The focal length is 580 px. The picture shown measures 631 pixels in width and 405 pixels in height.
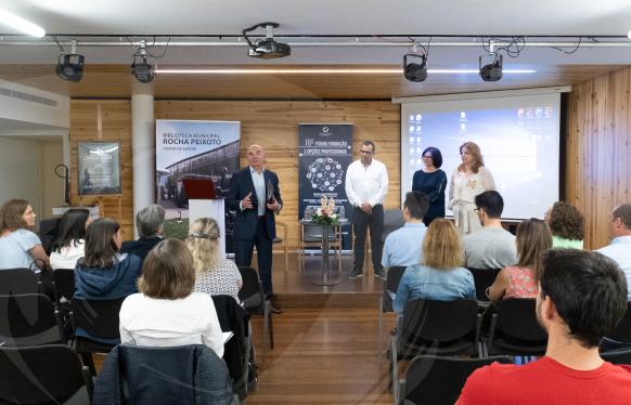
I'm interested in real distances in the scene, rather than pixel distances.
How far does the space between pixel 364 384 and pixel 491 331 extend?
112 cm

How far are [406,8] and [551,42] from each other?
75.1 inches

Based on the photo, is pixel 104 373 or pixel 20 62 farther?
pixel 20 62

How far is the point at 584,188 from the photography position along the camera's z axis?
8.03 m

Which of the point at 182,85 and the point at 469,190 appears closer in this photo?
the point at 469,190

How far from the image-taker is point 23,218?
4418 millimetres

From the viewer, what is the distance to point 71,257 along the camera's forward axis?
14.4ft

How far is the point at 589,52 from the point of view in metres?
6.09

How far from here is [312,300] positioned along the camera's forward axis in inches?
244

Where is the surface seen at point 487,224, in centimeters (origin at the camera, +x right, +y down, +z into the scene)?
(123, 16, 406)

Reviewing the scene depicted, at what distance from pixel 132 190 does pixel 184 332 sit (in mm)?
8126

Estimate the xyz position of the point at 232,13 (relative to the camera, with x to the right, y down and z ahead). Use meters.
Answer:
(-0.68, -1.57, 4.85)

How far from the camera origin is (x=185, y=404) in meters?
2.25

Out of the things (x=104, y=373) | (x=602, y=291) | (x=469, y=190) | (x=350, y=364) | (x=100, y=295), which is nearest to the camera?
(x=602, y=291)

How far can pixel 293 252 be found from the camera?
9.64 m

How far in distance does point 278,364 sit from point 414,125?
616 cm

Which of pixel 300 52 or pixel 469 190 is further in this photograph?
pixel 469 190

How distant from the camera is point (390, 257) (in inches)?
173

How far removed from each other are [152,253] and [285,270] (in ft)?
17.6

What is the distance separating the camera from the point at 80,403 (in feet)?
8.39

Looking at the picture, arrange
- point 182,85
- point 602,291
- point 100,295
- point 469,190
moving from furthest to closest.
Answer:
1. point 182,85
2. point 469,190
3. point 100,295
4. point 602,291

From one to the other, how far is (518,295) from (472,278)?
33 cm

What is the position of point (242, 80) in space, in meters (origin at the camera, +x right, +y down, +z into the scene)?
(-1.04, -1.75, 8.37)
